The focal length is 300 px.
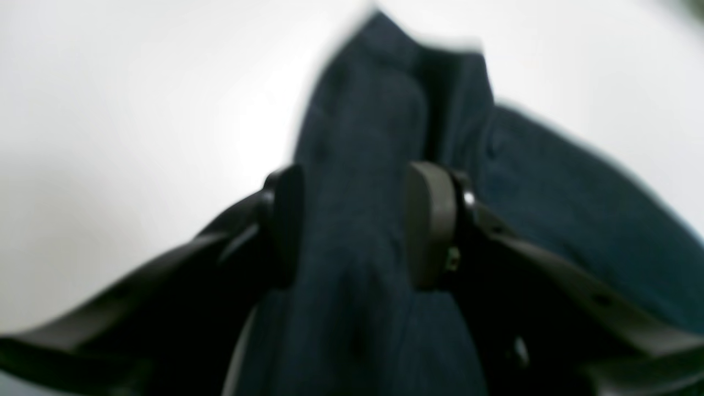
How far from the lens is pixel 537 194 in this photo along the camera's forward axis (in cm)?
21.1

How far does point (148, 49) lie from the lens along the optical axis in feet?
0.606

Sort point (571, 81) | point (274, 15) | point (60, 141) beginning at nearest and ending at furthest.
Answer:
point (60, 141) < point (274, 15) < point (571, 81)

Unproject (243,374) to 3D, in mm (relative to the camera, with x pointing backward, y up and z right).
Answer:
(-149, -86, -57)

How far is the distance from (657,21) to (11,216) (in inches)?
23.47

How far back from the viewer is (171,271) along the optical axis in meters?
0.062

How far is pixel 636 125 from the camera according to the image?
274 mm

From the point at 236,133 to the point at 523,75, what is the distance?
237 mm

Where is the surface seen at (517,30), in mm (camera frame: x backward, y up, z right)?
(-271, 156, 146)

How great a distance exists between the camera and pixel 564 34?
287 millimetres

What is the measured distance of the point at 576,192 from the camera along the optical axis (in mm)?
220

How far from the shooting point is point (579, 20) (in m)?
0.300

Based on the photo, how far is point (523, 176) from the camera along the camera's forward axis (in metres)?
0.211

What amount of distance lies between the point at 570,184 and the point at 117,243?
29.0 centimetres

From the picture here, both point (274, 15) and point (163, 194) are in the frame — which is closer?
point (163, 194)

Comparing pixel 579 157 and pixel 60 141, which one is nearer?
pixel 60 141

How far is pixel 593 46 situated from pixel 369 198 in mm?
298

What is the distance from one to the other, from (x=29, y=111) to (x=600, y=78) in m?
0.434

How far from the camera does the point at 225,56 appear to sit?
195mm

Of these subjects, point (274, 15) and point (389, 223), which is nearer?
point (389, 223)

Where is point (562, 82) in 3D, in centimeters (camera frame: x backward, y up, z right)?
(-26.5, 10.6, 18.3)

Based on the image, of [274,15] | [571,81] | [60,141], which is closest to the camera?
[60,141]

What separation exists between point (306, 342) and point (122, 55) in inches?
7.93
